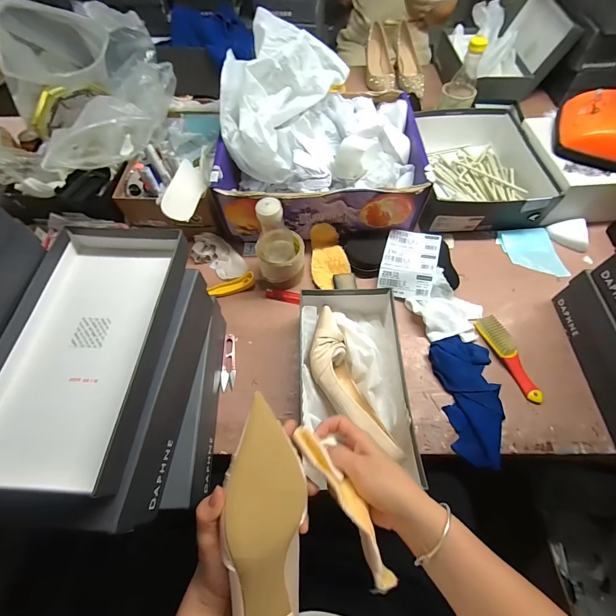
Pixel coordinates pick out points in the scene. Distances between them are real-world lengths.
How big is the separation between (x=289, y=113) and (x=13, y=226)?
1.572ft

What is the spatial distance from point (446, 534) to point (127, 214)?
73.6 centimetres

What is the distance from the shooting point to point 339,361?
530 mm

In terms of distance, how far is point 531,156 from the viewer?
2.193 feet

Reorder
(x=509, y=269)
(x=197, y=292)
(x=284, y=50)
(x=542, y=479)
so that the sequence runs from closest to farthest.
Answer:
(x=197, y=292)
(x=284, y=50)
(x=509, y=269)
(x=542, y=479)

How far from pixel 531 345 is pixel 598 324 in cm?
9.7

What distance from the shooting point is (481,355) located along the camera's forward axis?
0.546 m

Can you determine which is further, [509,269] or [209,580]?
[509,269]

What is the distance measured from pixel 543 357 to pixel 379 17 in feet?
3.964

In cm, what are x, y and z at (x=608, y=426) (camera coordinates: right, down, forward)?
(47.5, 18.6, 49.4)

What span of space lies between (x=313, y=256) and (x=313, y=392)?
0.961 ft

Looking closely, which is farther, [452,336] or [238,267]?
[238,267]

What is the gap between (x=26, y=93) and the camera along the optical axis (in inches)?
25.32

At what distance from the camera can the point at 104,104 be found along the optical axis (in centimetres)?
58.4

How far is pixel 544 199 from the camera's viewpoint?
60.3 cm

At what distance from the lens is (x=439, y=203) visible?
61.0 cm

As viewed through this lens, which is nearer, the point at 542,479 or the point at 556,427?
the point at 556,427

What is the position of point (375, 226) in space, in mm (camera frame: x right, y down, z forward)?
(137, -167, 640)

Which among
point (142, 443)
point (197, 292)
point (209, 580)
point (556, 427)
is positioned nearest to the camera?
point (209, 580)

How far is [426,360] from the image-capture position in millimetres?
557

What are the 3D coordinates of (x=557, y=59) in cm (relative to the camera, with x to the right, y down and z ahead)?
(65.3, -65.1, 81.9)

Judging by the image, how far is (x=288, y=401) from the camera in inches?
20.31

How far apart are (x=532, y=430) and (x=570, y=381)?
115 millimetres
